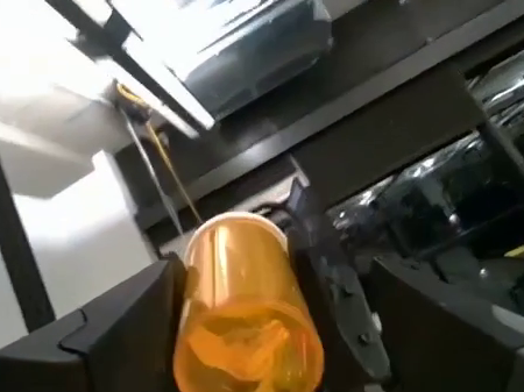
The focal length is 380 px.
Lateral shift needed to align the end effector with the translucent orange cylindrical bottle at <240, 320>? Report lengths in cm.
I'd say 1.1 centimeters to the left.
